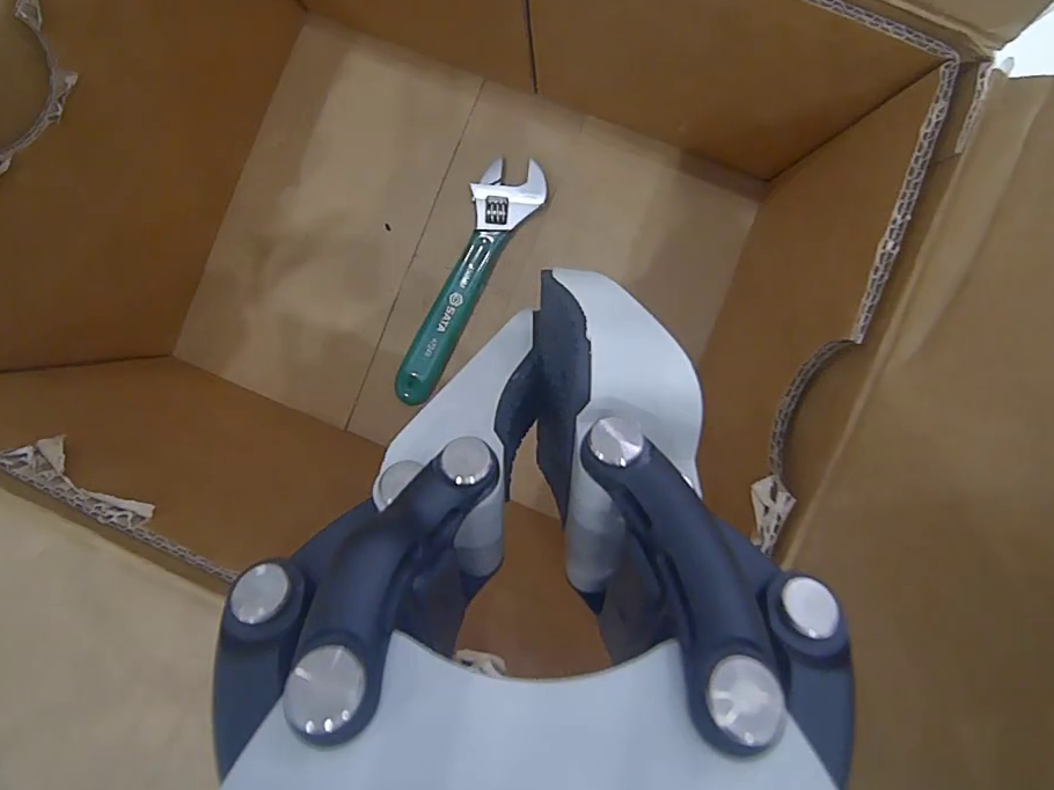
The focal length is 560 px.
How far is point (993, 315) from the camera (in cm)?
13.9
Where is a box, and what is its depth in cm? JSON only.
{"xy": [638, 14], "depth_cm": 20.3}
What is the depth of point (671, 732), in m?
0.055
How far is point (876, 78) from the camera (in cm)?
18.5
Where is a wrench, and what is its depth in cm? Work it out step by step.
Position in the image: (470, 276)
Edges: (394, 384), (512, 185)
Size in pixels = √((512 - 394)² + (384 - 185)²) = 231 px
Actual size ≈ 13.0 cm
Depth = focal length × actual size / size in pixels = 560 × 13.0 / 231 = 31.5 cm
